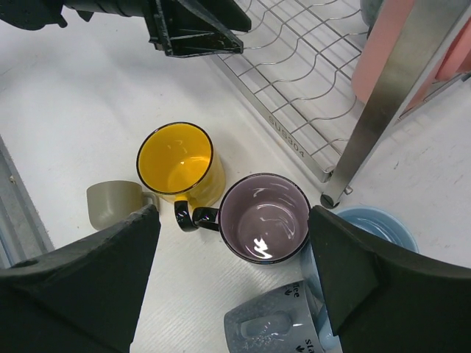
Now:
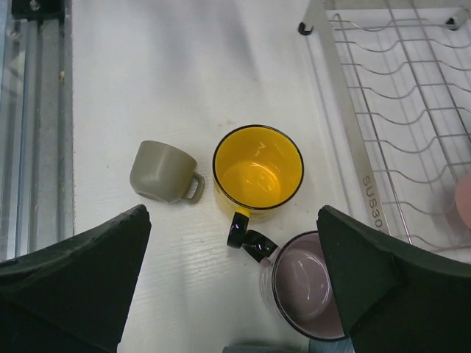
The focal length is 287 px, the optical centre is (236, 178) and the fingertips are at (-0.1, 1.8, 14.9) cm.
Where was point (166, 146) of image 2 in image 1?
[106, 183]
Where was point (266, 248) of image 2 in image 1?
[213, 216]
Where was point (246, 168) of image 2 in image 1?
[183, 165]
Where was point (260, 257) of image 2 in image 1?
[217, 226]
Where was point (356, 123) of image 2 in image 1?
[242, 83]
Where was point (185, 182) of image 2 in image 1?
[138, 203]
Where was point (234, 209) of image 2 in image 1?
[174, 200]
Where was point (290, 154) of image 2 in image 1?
[196, 133]
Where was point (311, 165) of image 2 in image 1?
[233, 132]
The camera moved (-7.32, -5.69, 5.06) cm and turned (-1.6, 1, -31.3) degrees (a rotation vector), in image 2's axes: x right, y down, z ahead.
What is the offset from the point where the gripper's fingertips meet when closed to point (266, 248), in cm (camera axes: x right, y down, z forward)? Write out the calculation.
Match in image 1: (213, 216)
Lens distortion: small
Without the rotation = (213, 216) rotated by (1.6, -1, 31.3) degrees = (194, 190)
Disparity in x = 194 - 266 = -72 px
Pixels from centre = 194 - 236 = -42 px
Depth = (focal length * move right - pixels from centre * move ahead) / disparity = (287 * (-7.32) - (-42) * 5.06) / (-72) = (-2100.84 - (-212.52)) / (-72) = -1888.32 / (-72) = 26.2 cm
Right of the camera = (x - centre x) * depth / focal length = (266 - 236) * 26.2 / 287 = 2.7 cm
Down from the camera = (y - centre y) * depth / focal length = (248 - 178) * 26.2 / 287 = 6.4 cm
From the fingertips = (right, down, depth) - fingertips = (2.7, 6.4, 26.2) - (-0.1, 1.8, 14.9) = (2.8, 4.6, 11.3) cm
Is that point where the fingertips would close? no
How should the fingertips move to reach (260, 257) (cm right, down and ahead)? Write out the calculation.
Match in image 1: (217, 226)
Lens distortion: small
Without the rotation = (217, 226) rotated by (1.6, -1, 31.3) degrees = (192, 200)
Disparity in x = 192 - 260 = -68 px
Pixels from centre = 192 - 236 = -44 px
Depth = (focal length * move right - pixels from centre * move ahead) / disparity = (287 * (-7.32) - (-44) * 5.06) / (-68) = (-2100.84 - (-222.64)) / (-68) = -1878.2 / (-68) = 27.6 cm
Right of the camera = (x - centre x) * depth / focal length = (260 - 236) * 27.6 / 287 = 2.3 cm
Down from the camera = (y - centre y) * depth / focal length = (257 - 178) * 27.6 / 287 = 7.6 cm
From the fingertips = (right, down, depth) - fingertips = (2.3, 7.6, 27.6) - (-0.1, 1.8, 14.9) = (2.4, 5.8, 12.7) cm
Is that point where the fingertips would close? no
